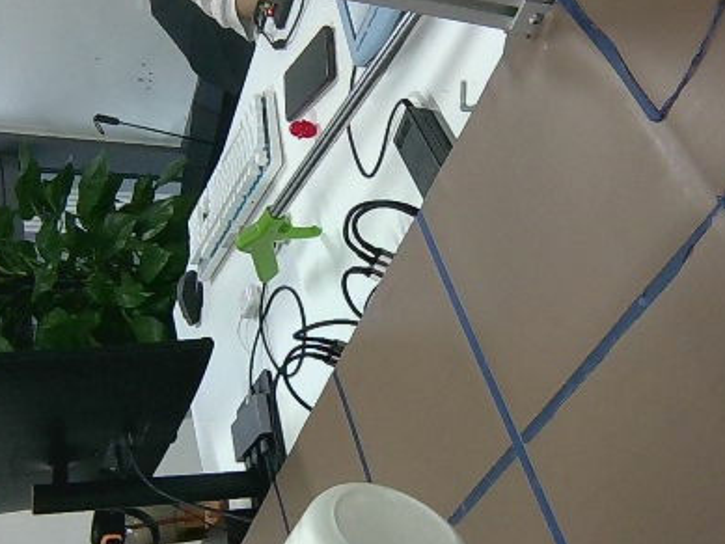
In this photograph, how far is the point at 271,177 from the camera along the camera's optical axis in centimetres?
129.7

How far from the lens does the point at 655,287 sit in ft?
1.655

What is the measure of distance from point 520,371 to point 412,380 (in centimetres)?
16.4

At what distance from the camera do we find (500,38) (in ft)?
2.565

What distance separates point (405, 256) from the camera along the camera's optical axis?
78.6cm

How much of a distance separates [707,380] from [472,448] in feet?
0.823

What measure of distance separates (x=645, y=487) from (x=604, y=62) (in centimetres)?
26.7

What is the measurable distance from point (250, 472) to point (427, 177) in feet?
2.109

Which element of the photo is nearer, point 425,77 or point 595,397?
point 595,397

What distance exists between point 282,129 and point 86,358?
1.428 feet

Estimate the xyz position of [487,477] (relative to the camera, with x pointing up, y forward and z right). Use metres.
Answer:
(-0.159, 0.662, 0.096)

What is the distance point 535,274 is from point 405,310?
0.198m

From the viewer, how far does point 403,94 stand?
0.942 metres

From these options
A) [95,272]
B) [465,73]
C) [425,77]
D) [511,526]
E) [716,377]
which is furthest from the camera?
[95,272]

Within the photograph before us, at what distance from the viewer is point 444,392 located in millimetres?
720

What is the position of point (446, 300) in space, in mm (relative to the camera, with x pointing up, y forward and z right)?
(-24, 719, 70)

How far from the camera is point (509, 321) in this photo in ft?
2.093

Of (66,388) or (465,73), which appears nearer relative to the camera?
(465,73)

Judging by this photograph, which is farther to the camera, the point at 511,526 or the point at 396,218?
the point at 396,218

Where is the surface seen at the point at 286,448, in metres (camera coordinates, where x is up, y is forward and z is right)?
(-0.251, 1.241, -0.108)

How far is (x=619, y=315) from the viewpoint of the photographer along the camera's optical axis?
20.94 inches

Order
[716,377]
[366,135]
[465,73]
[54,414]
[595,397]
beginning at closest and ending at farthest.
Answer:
[716,377]
[595,397]
[465,73]
[366,135]
[54,414]

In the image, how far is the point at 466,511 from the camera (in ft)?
2.260
